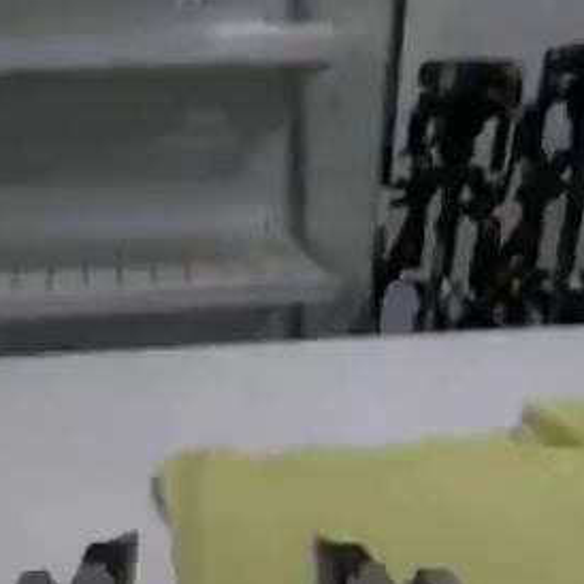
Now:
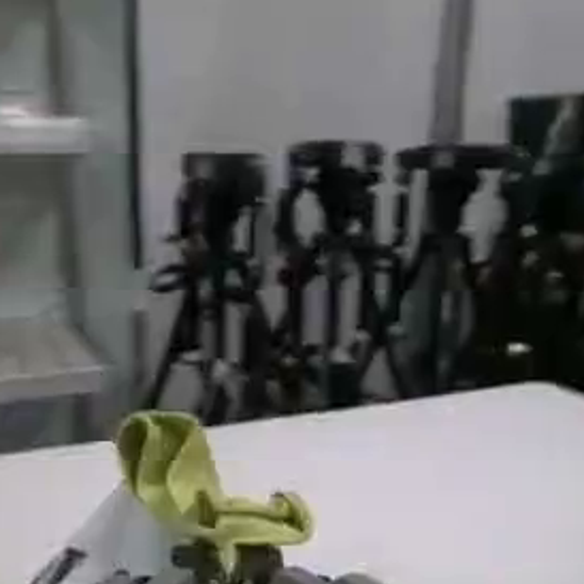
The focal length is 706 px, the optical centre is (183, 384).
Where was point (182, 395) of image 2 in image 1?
[401, 312]
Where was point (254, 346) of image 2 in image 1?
[484, 265]
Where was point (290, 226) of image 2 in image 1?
[537, 140]
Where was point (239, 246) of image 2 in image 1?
[479, 160]
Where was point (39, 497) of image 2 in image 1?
[321, 377]
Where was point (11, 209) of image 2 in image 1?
[245, 122]
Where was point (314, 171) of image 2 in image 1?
[567, 79]
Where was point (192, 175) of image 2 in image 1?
[433, 85]
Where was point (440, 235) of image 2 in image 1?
out of view
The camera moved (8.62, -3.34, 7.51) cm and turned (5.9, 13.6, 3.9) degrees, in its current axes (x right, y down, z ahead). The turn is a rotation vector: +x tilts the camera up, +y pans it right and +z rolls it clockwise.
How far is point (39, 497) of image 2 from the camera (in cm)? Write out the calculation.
Same point in image 1: (321, 377)
Lens distortion: small
With the camera's turn undone = (321, 377) rotated by (-5.9, -13.6, -3.9) degrees = (154, 446)
Shift in x = 154 - 39 = 115 px
Pixels from centre = 154 - 183 = -29 px
Depth = (focal length * move right - pixels from centre * move ahead) / shift = (706 * 8.62 - (-29) * 7.51) / 115 = (6085.72 - (-217.79)) / 115 = 6303.51 / 115 = 54.8 cm
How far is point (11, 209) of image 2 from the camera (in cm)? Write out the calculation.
Same point in image 1: (245, 122)
Lens distortion: small
With the camera's turn undone = (245, 122) rotated by (-5.9, -13.6, -3.9) degrees = (62, 202)
Shift in x = 62 - 11 = 51 px
Pixels from centre = 62 - 183 = -121 px
Depth = (focal length * move right - pixels from centre * move ahead) / shift = (706 * 8.62 - (-121) * 7.51) / 51 = (6085.72 - (-908.71)) / 51 = 6994.43 / 51 = 137.1 cm
